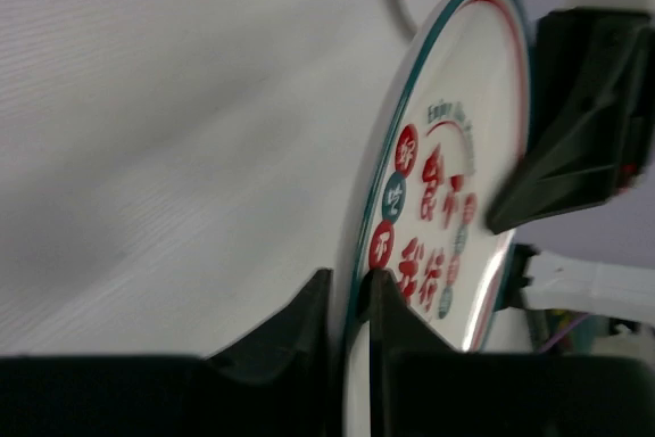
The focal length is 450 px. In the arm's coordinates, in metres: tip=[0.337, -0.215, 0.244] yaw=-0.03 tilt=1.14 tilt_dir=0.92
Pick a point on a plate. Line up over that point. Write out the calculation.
Plate: at (455, 122)
Where the gripper would land: (79, 244)
Offset right in the picture ≈ 0.058 m
Offset up in the picture ≈ 0.060 m
Picture right, in the arm's axes = (cos(yaw), sin(yaw)) = (cos(-0.03), sin(-0.03)) = (1.000, -0.030)
Picture up, in the arm's axes = (-sin(yaw), cos(yaw)) = (0.030, 1.000)
Move = offset right × picture right + offset up × picture up = 0.058 × (1.000, -0.030) + 0.060 × (0.030, 1.000) = (0.060, 0.058) m
New position = tip + move = (0.337, -0.215) + (0.060, 0.058) = (0.397, -0.157) m
Distance to move = √(0.060² + 0.058²) = 0.083 m
Lined up already (within 0.02 m)? 0.083 ≥ 0.02, so no
